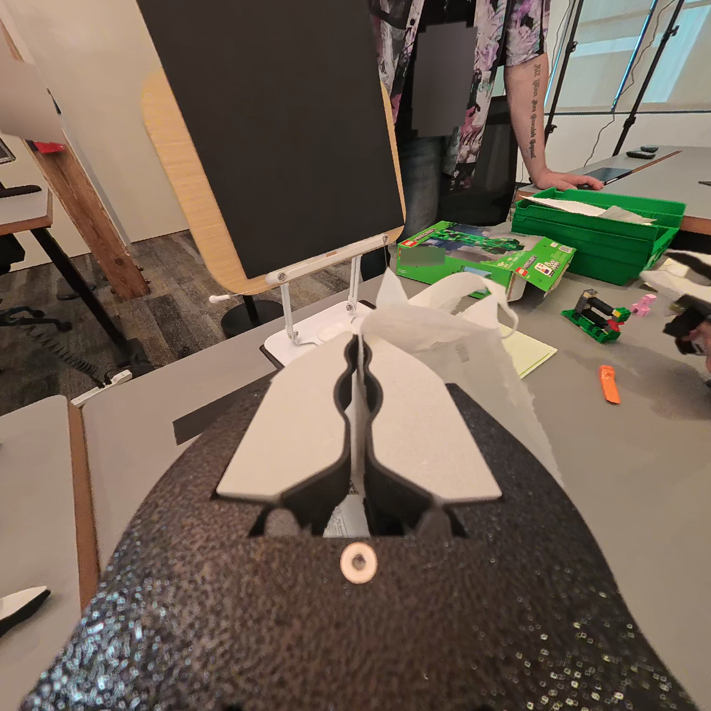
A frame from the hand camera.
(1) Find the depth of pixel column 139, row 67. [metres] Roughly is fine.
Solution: Its depth is about 2.53 metres.
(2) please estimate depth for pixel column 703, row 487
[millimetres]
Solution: Looks like 323 millimetres.
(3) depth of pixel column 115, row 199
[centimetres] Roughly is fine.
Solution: Depth: 284 centimetres.
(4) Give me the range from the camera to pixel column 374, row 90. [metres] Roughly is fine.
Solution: 0.43 metres.
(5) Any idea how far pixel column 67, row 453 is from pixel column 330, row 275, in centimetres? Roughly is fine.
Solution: Close to 205 centimetres.
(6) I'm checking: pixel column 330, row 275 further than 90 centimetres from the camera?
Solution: Yes
